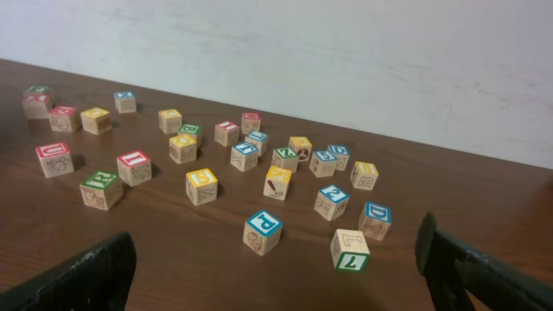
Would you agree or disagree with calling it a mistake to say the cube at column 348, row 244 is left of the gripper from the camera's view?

agree

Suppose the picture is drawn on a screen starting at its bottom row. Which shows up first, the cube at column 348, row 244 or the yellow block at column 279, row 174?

the cube

